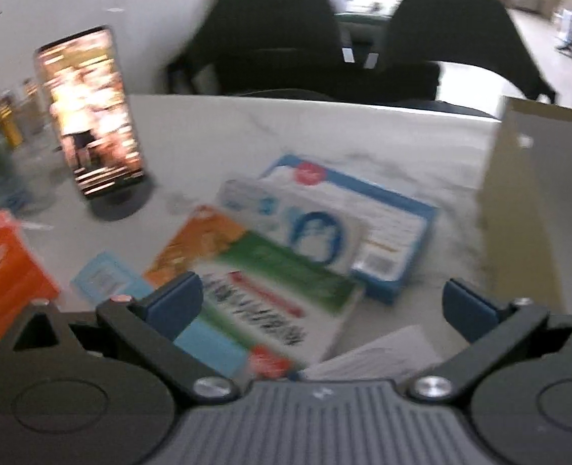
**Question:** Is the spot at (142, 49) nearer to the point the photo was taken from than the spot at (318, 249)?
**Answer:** No.

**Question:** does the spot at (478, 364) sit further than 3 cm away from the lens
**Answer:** Yes.

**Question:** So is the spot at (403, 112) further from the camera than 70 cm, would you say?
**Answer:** No.

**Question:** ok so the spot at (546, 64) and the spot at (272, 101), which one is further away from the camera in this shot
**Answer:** The spot at (546, 64).

